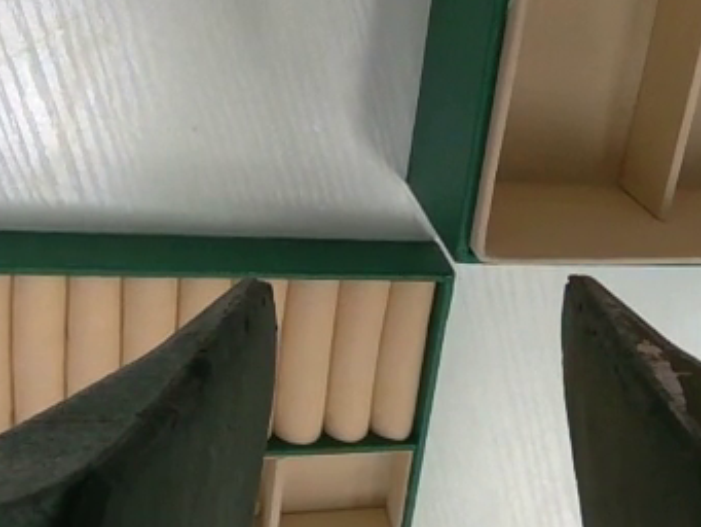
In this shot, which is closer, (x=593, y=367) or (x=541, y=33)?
(x=593, y=367)

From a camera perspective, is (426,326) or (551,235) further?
(426,326)

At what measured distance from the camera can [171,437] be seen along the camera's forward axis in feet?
0.29

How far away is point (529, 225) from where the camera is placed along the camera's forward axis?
25.8 cm

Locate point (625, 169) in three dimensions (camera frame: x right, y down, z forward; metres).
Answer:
(0.093, -0.031, 0.290)

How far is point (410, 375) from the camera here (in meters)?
0.30

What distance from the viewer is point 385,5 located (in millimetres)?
262

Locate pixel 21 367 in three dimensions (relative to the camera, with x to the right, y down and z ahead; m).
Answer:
(-0.097, 0.030, 0.276)

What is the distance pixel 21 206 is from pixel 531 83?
0.528 feet

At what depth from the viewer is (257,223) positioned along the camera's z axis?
0.943ft

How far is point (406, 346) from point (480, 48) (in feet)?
0.36

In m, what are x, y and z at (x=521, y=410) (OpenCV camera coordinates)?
(0.066, 0.056, 0.341)

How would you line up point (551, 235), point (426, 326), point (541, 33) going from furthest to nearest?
point (426, 326) → point (541, 33) → point (551, 235)

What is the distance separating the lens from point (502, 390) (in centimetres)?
33.5

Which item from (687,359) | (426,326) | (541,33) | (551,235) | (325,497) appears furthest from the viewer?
(325,497)

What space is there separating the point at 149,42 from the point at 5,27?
0.04 metres

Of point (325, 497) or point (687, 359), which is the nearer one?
point (687, 359)

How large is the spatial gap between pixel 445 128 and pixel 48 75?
0.11 metres

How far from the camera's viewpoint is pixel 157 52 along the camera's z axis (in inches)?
10.16

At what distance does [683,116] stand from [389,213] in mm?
98

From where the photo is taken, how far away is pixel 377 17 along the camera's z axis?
0.865 feet

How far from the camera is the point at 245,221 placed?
0.29 metres

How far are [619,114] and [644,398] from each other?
215mm
